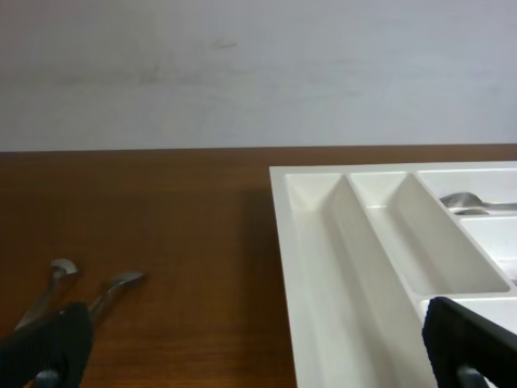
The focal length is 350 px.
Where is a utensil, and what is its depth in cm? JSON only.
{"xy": [65, 268], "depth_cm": 35.1}
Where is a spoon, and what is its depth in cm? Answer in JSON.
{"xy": [127, 278], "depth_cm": 34.0}
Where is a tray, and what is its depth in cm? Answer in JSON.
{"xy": [381, 252], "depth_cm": 30.9}
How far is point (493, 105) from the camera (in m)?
0.596
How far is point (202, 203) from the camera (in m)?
0.463
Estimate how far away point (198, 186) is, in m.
0.503
